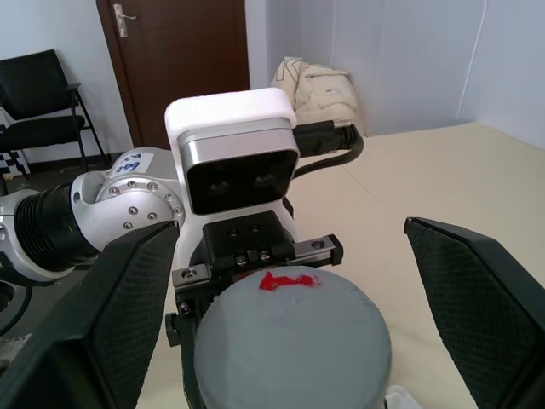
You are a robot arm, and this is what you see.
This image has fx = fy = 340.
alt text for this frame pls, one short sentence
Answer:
A white robot arm with a camera mounted on it reaches over a pale tabletop, seen between two dark gripper fingers.
what is distance of the spot at (87, 227) to the camera
Answer:
213mm
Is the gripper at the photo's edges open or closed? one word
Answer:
Open
how far away is the spot at (353, 353) from the camera in this shot
Answer:
75mm
In this picture, how far from the camera is the spot at (330, 141)?
Answer:
151mm
Estimate depth: the point @ (295, 327).
Answer:
79mm
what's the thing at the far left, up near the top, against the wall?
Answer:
a black chair
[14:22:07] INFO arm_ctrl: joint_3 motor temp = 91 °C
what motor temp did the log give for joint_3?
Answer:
The log gives 91 °C for joint_3.
